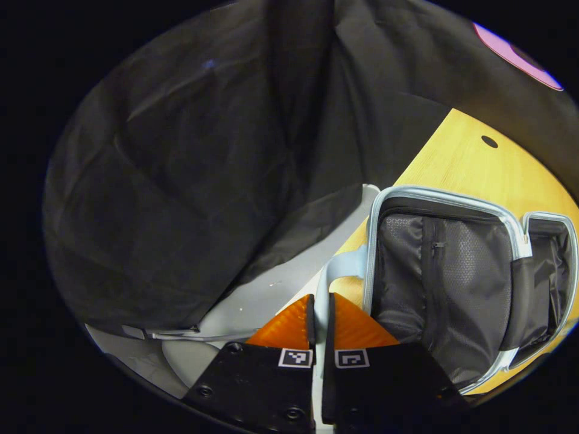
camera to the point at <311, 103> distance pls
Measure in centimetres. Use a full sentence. Measured from the camera, the point at <311, 103> is 50.7 centimeters away.
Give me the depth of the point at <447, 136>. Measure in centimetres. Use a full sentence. The depth of the point at <447, 136> is 29.9 centimeters.
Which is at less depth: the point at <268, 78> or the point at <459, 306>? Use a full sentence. Of the point at <459, 306> and the point at <268, 78>, the one nearer the lens is the point at <459, 306>.
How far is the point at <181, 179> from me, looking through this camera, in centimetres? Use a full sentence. The estimated depth of the point at <181, 179> from the camera is 38.5 centimeters.
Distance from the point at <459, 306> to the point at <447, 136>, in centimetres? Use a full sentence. A straight line from the point at <447, 136> to the point at <459, 306> would be 41.6 centimeters long.
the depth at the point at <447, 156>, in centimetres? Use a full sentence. The distance from the camera to the point at <447, 156> is 27.0 centimeters.
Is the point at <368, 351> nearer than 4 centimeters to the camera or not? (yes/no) no
